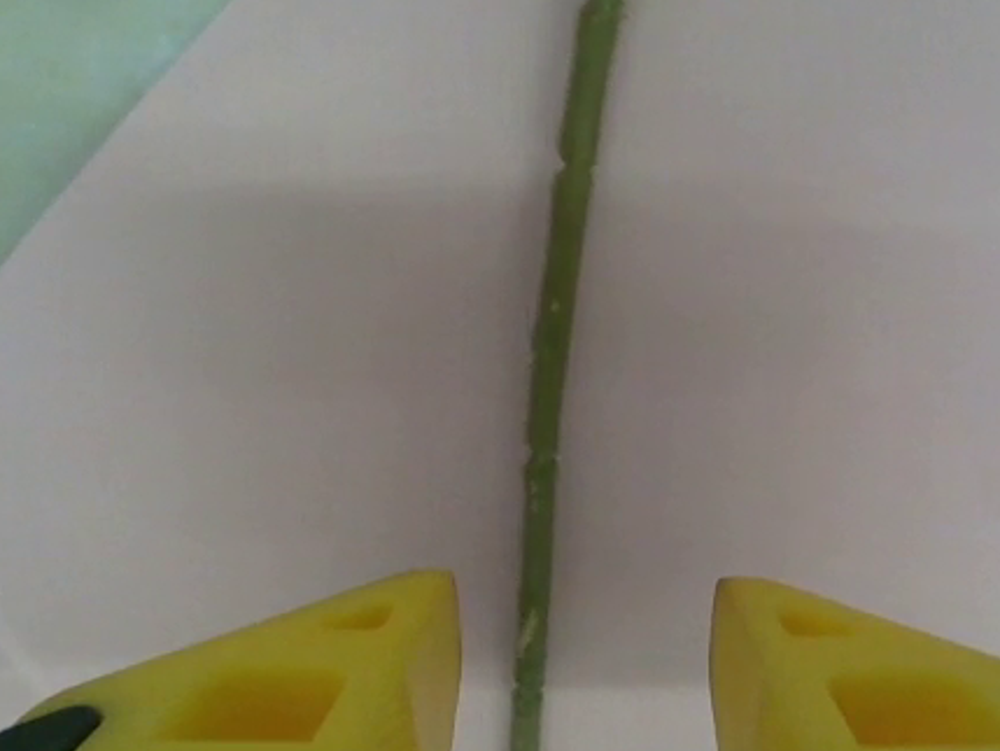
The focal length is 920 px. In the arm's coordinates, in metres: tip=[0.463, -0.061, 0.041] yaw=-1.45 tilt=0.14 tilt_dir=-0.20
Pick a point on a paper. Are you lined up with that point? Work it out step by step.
Paper: at (968, 185)
Where the gripper would land: (578, 497)
Error right in the image ≈ 0.043 m
Error up in the image ≈ 0.041 m
Image right, in the arm's axes = (cos(yaw), sin(yaw)) = (cos(-1.45), sin(-1.45)) = (0.121, -0.993)
Image up, in the arm's axes = (-sin(yaw), cos(yaw)) = (0.993, 0.121)
Move = error right * image right + error up * image up = 0.043 * (0.121, -0.993) + 0.041 * (0.993, 0.121) = (0.046, -0.038) m
New position = tip + move = (0.463, -0.061) + (0.046, -0.038) = (0.509, -0.099) m
Distance to move = sqrt(0.046^2 + (-0.038)^2) = 0.060 m
Lined up (within 0.02 m)? 0.060 >= 0.02, so no
